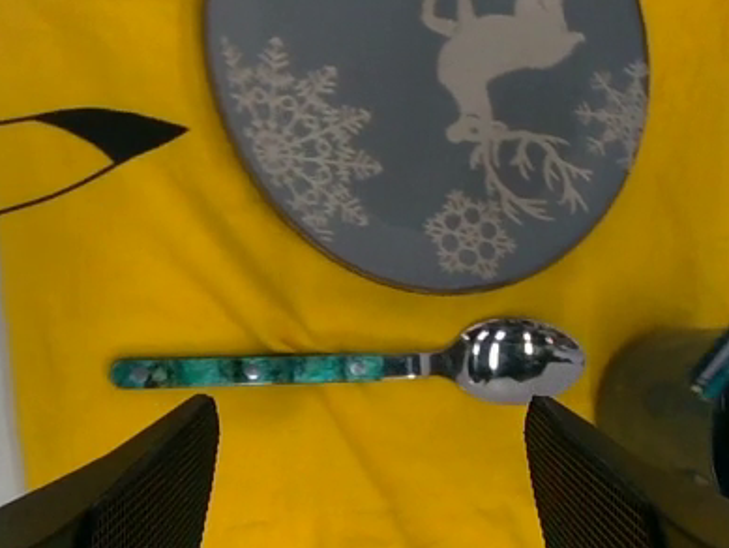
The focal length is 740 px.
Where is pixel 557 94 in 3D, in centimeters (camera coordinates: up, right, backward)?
(8.6, 9.3, -35.9)

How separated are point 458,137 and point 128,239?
15.3cm

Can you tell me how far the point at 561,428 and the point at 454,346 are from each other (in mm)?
218

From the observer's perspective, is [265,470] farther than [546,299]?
No

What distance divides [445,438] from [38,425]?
0.176 metres

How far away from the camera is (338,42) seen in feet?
1.075

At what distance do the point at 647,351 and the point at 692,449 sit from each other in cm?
6.5

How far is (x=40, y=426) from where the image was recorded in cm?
28.7

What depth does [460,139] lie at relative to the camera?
345 mm

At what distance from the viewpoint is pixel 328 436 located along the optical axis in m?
0.323

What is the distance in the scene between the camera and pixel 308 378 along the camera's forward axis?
318 mm

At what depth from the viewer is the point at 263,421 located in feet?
1.033

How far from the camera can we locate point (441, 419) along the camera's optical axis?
34.2 cm

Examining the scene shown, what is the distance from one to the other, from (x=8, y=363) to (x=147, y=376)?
52 millimetres

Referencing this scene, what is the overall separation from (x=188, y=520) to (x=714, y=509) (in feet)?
0.276

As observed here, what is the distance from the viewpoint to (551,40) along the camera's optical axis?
1.176 feet

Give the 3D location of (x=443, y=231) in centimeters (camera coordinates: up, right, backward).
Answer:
(1.9, 3.6, -33.6)

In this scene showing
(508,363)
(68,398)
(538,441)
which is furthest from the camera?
(508,363)

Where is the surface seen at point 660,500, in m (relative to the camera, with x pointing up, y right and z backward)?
(-0.028, 0.037, -0.090)

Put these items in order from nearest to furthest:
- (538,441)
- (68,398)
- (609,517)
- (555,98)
1. (609,517)
2. (538,441)
3. (68,398)
4. (555,98)

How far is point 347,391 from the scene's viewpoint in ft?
1.075
